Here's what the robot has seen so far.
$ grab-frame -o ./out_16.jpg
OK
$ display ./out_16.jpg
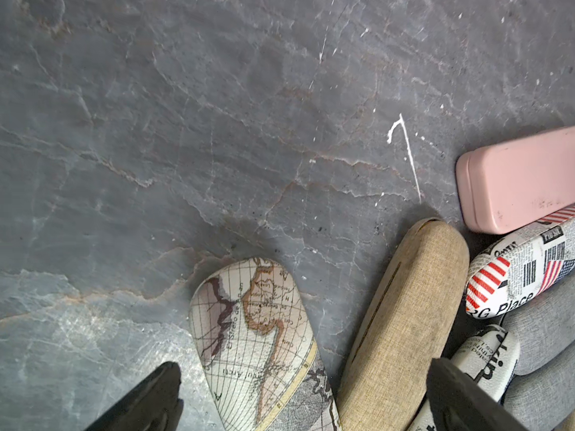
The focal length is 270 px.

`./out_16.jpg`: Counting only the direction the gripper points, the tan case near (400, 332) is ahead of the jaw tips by 3 inches.
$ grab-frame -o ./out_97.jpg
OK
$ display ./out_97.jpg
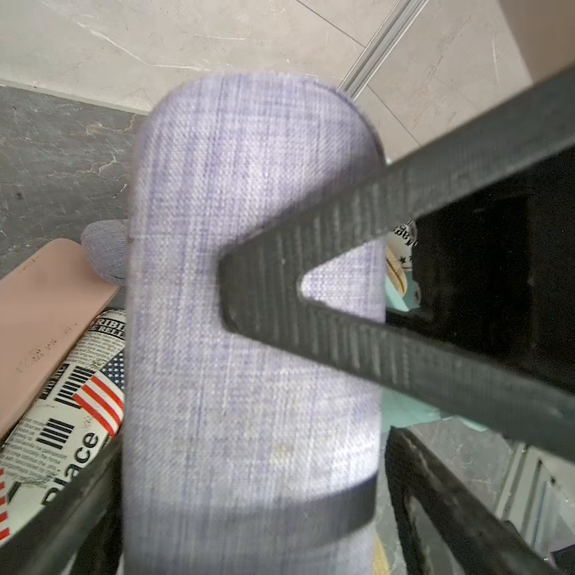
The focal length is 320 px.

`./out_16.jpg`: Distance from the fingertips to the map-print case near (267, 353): 2 inches.
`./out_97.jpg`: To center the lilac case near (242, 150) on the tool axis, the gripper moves 0 inches left and 3 inches up.
